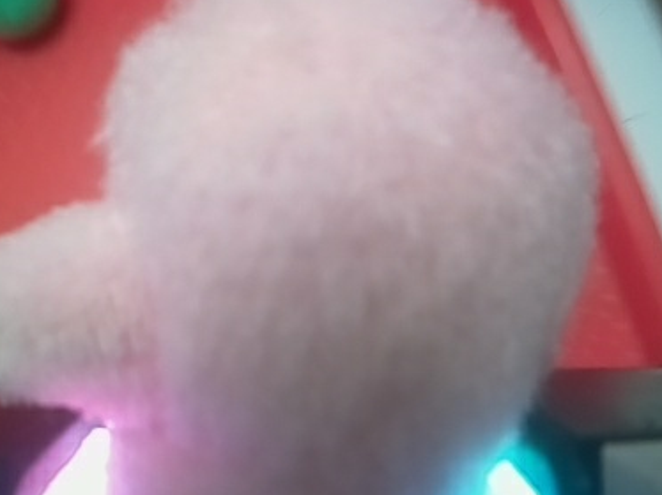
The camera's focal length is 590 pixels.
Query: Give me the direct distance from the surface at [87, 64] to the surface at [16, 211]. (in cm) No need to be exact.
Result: 7 cm
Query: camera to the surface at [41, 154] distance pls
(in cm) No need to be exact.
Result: 24 cm
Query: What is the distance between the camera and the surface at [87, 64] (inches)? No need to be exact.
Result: 9 in
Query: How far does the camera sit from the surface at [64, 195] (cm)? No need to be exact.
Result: 24 cm
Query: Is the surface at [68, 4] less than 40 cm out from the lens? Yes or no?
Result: yes
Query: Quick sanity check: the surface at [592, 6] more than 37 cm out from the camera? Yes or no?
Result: no
